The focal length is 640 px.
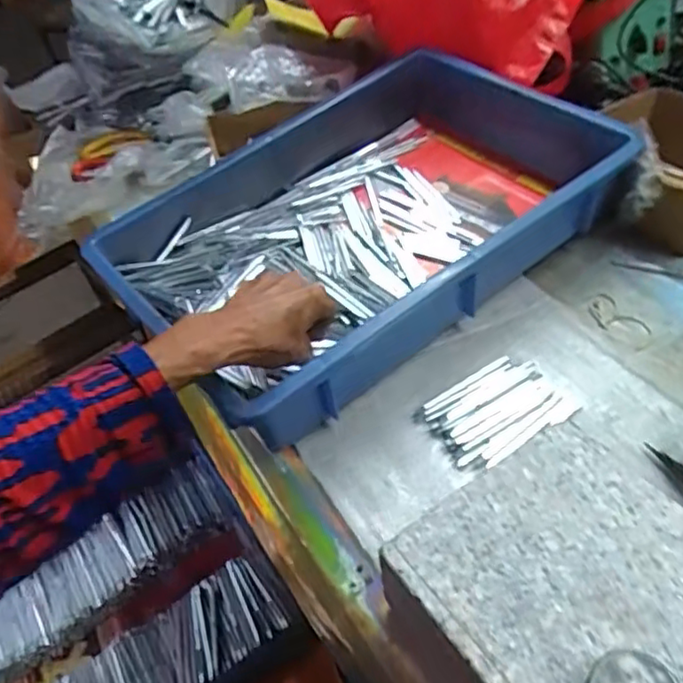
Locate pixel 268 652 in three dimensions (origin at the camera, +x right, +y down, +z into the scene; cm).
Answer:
(-6.8, 28.9, 59.9)

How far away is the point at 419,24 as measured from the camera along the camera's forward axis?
32.00 inches

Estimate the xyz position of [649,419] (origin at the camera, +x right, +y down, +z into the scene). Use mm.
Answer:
(222, 56, 463)

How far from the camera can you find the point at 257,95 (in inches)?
29.64

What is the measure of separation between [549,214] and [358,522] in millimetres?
287

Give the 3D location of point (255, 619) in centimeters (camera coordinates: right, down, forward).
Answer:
(-8.4, 27.1, 62.6)

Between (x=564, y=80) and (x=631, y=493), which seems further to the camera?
(x=564, y=80)

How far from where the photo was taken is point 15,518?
34.0 centimetres

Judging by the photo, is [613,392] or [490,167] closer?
[613,392]

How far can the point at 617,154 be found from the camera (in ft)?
1.814

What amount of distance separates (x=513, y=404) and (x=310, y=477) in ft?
0.524

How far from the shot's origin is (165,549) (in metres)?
0.715

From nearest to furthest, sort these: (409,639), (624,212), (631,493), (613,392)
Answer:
(631,493) < (409,639) < (613,392) < (624,212)

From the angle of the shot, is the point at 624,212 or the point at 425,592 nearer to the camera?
the point at 425,592

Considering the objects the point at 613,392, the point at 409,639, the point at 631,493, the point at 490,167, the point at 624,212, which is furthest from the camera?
the point at 490,167

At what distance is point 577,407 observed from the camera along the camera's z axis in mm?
477

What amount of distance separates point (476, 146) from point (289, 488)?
43.1 centimetres

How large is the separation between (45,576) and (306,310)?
1.655 feet

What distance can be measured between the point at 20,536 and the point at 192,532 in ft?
1.260

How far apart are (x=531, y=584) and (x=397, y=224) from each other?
39.5cm

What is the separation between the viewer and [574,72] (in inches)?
29.19

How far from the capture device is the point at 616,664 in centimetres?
27.3

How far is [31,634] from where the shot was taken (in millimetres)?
695
